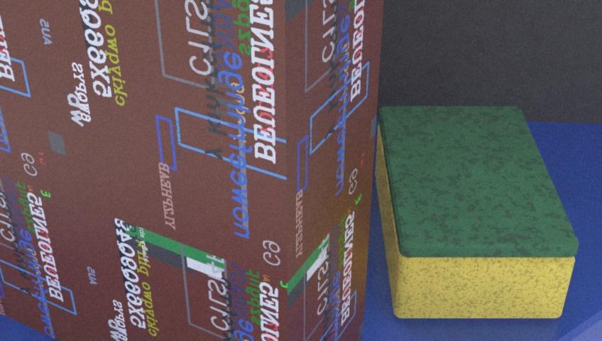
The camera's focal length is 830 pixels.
What's the camera depth reading for pixel (561,50) (m)? Reply in plain English.
=> From the lens, pixel (561,50) is about 0.387 m away.
How far is pixel (66,42) from me, looking through this camera (m)? Reply in plain English.
=> From the lens, pixel (66,42) is about 0.207 m away.
I want to know how far the sponge at (470,215) is from the camera. (in m) Reply in plain English.
=> The range from the camera to the sponge at (470,215) is 0.289 m.
Pixel (334,172) is further than pixel (211,52) by how much (m)? Reply in plain English.
=> Taking pixel (211,52) as the reference, pixel (334,172) is farther away by 0.035 m.
